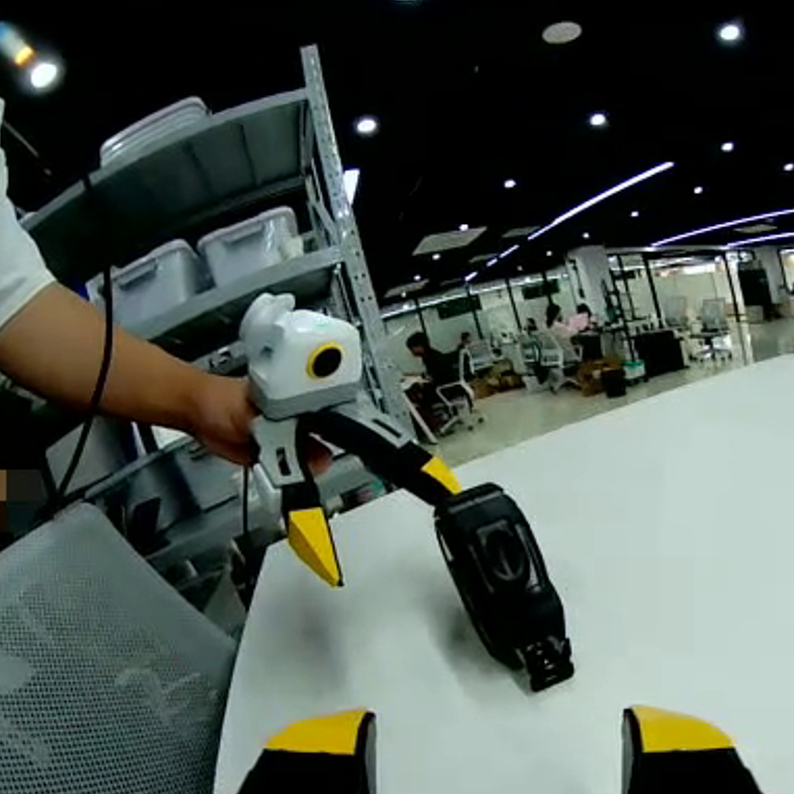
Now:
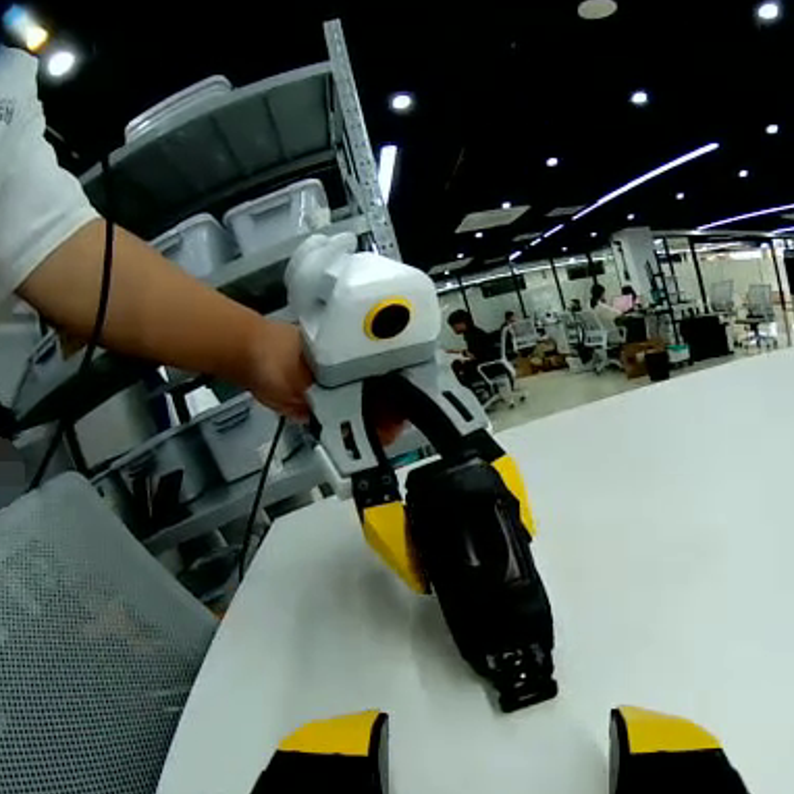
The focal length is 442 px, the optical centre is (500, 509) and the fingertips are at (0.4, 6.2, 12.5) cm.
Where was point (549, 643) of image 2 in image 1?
[563, 634]
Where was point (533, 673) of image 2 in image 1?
[554, 659]
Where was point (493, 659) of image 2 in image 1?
[520, 651]
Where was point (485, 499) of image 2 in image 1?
[508, 522]
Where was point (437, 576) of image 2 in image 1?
[472, 588]
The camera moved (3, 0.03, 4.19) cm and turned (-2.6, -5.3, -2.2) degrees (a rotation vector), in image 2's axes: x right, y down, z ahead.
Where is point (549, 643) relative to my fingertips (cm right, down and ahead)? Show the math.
In image 1: (563, 634)
Lens distortion: small
Without the rotation = (563, 634) rotated by (2.6, 5.3, 2.2) degrees = (600, 618)
Disparity in x = 600 − 549 = 51 px
Pixels from centre = 600 − 500 = 100 px
Depth = (focal length × move right − pixels from centre × move ahead) / disparity = (442 × 3 − 100 × 4.19) / 51 = (1326 − 419) / 51 = 907 / 51 = 17.8 cm
Right of the camera ≈ 2.1 cm
Down from the camera ≈ 5.7 cm
From the fingertips = (right, down, depth) − fingertips = (2.1, 5.7, 17.8) − (0.4, 6.2, 12.5) = (1.7, -0.5, 5.3) cm
Would closing now pinch that exact spot? no
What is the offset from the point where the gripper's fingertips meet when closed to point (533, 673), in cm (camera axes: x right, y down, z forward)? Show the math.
In image 1: (554, 659)
Lens distortion: small
Without the rotation = (554, 659) rotated by (2.6, 5.3, 2.2) degrees = (590, 642)
Disparity in x = 590 − 533 = 57 px
Pixels from centre = 590 − 500 = 90 px
Depth = (focal length × move right − pixels from centre × move ahead) / disparity = (442 × 3 − 90 × 4.19) / 57 = (1326 − 377.1) / 57 = 948.9 / 57 = 16.6 cm
Right of the camera ≈ 1.3 cm
Down from the camera ≈ 6.6 cm
From the fingertips = (right, down, depth) − fingertips = (1.3, 6.6, 16.6) − (0.4, 6.2, 12.5) = (0.9, 0.4, 4.1) cm
Would closing now pinch that exact spot? no
